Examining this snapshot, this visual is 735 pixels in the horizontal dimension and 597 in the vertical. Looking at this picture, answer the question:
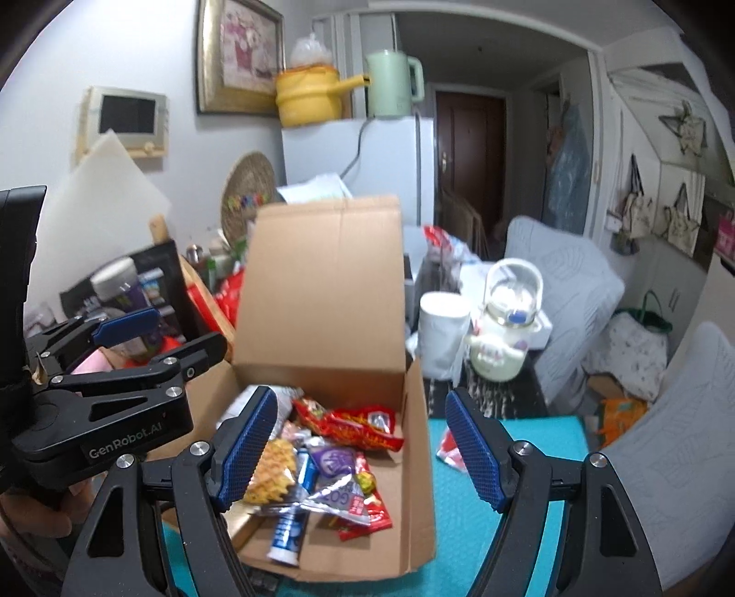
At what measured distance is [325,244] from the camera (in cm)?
38.5

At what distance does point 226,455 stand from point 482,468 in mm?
78

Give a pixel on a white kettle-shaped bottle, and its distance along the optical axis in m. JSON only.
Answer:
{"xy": [506, 331], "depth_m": 0.371}

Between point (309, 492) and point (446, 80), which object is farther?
point (446, 80)

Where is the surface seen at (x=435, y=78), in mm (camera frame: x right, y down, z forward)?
(881, -2792, 2411)

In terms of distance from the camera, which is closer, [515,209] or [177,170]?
[177,170]

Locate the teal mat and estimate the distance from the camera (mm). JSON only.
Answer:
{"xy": [565, 450], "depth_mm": 275}

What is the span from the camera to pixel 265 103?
2.339 feet

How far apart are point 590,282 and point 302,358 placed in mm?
523

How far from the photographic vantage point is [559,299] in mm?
487

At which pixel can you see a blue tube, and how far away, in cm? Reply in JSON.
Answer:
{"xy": [290, 524], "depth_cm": 22.7}

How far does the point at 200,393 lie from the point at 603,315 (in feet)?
1.970

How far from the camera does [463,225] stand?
0.934 metres

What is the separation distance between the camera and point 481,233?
0.902 meters

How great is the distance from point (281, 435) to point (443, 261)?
51.4cm

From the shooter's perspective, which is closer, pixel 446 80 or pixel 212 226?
pixel 212 226

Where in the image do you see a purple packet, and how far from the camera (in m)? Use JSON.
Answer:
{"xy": [336, 464], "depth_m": 0.265}

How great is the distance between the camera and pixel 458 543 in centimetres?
21.7

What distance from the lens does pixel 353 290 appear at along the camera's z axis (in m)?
0.361

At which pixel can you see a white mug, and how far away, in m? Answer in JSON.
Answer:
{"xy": [441, 331], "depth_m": 0.396}

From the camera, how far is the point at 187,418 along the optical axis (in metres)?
0.091

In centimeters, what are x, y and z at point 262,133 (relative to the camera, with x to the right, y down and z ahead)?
(-34.9, -63.4, 80.9)

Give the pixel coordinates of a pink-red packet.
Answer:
(453,453)
